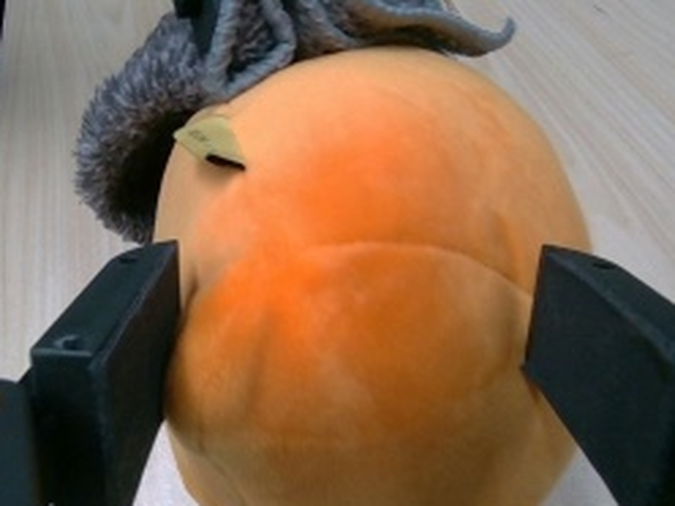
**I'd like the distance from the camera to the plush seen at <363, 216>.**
Roughly 87 millimeters.

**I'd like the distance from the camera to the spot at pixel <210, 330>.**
Roughly 85 millimeters.

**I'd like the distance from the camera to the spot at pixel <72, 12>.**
Roughly 355 millimeters.

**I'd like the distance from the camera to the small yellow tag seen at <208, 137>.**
Roughly 99 millimeters.

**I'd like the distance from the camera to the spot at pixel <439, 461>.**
Roughly 89 millimeters.

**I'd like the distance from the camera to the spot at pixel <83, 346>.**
Roughly 66 millimeters.

